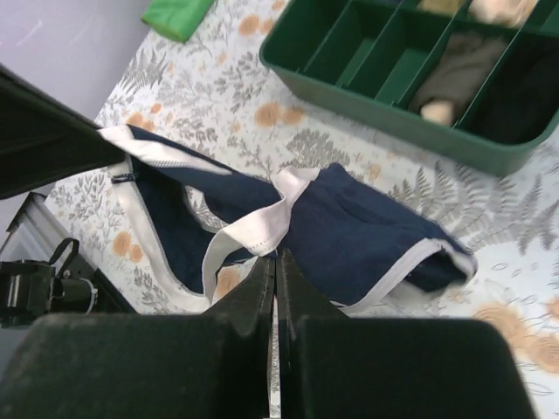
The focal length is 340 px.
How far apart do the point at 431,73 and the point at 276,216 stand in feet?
0.92

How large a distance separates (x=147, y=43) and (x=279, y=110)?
378 mm

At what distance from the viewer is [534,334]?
0.937ft

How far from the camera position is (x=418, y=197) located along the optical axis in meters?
0.36

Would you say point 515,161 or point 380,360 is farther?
point 515,161

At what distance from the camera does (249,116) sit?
493mm

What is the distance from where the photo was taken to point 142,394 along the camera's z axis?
30mm

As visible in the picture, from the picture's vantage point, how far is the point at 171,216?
23.2 cm

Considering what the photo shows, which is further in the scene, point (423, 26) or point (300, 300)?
point (423, 26)

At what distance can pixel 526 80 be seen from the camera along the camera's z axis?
0.940 ft

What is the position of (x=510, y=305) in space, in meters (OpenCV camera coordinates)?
(0.203, 0.081, 0.298)

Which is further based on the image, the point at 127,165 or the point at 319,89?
the point at 319,89

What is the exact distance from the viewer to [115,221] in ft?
1.84

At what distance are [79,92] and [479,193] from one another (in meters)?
0.70

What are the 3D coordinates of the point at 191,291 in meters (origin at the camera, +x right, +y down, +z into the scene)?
(-0.057, 0.050, 0.220)

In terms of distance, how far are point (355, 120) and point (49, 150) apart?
322 millimetres

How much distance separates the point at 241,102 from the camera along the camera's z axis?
507mm

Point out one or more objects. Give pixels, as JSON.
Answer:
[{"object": "band", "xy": [262, 229]}, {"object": "navy fabric", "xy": [367, 229]}]
